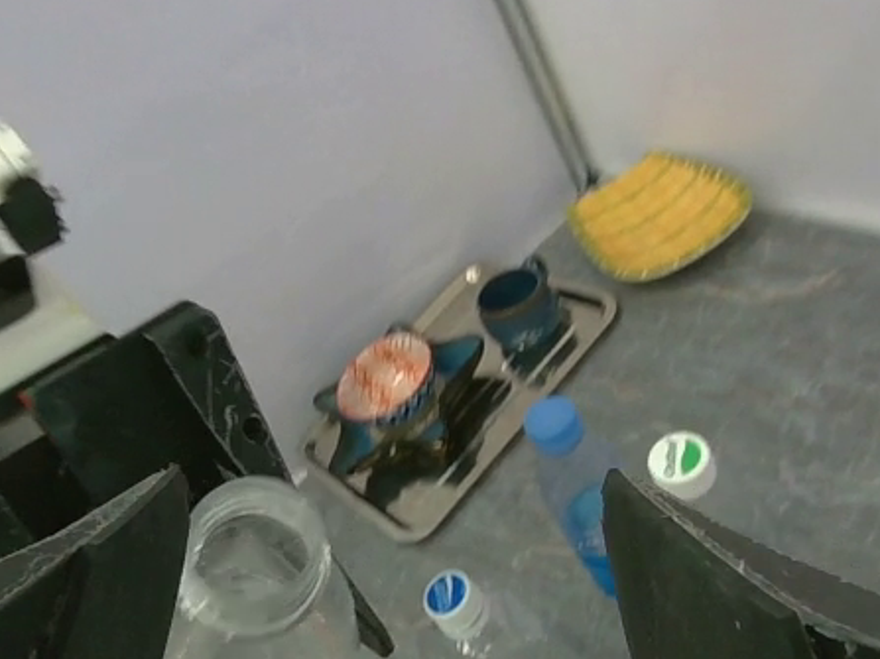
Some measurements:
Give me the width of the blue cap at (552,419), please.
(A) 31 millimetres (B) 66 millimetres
(A) 31 millimetres
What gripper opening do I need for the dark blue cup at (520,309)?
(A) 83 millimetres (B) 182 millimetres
(A) 83 millimetres
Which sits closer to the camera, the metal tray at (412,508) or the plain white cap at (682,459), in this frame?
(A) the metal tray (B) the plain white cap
(B) the plain white cap
